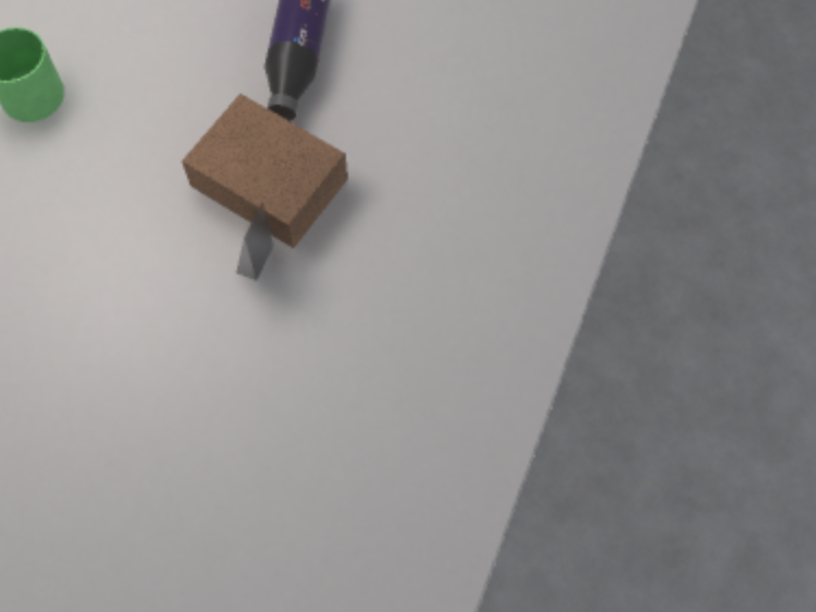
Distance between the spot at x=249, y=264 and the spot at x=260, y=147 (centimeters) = 12.0
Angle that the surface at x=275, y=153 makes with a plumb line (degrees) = 90
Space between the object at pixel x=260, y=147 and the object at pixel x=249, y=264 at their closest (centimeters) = 0.8
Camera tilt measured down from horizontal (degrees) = 66
